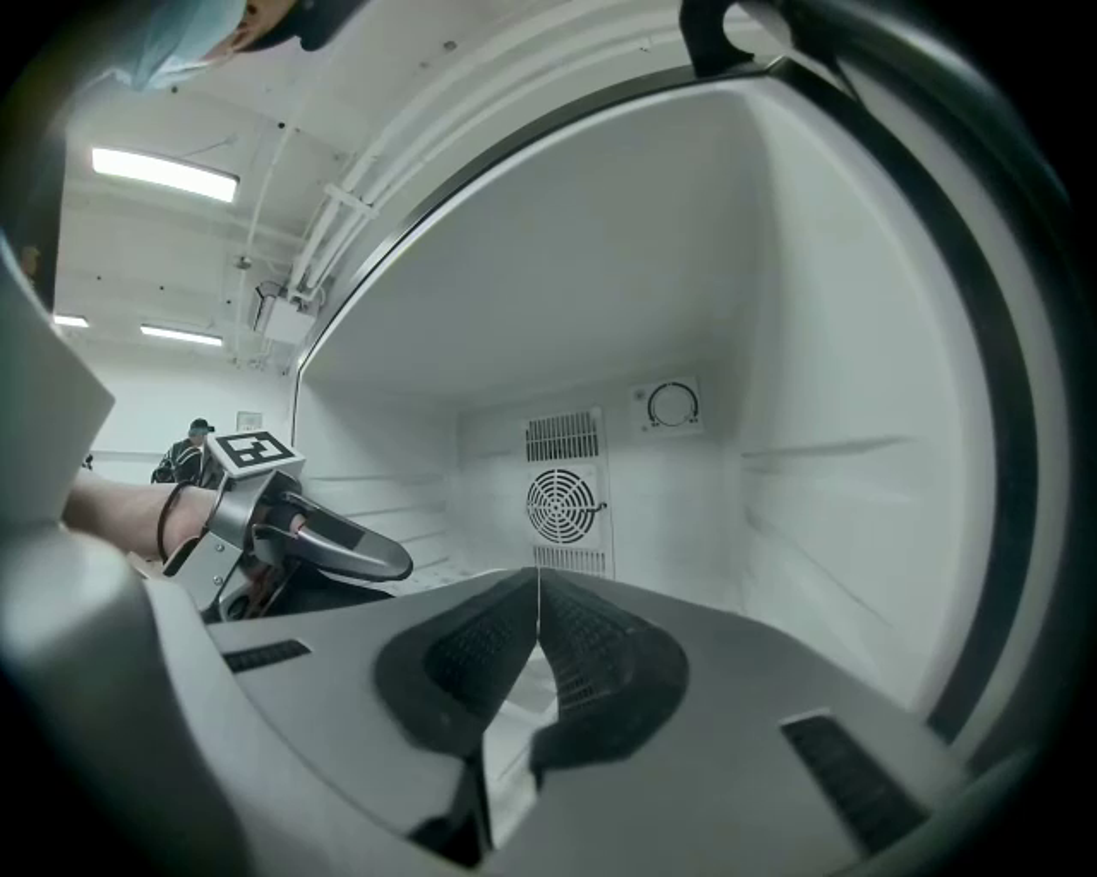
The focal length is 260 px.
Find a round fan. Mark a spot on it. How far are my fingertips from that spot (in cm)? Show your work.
Where the fingertips would meet: at (523, 559), depth ≈ 10.7 cm
Round fan: at (561, 507), depth ≈ 26.1 cm
Forward = object depth - fingertip depth = 26.1 - 10.7 = 15.4 cm
Right of the fingertips ≈ 3.0 cm
Down from the fingertips ≈ 1.9 cm
Straight-line distance = √(forward² + right² + down²) = √(15.4² + 3.0² + 1.9²) = 15.8 cm
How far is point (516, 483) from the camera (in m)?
0.31
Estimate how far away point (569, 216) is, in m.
0.09
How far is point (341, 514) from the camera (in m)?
0.23
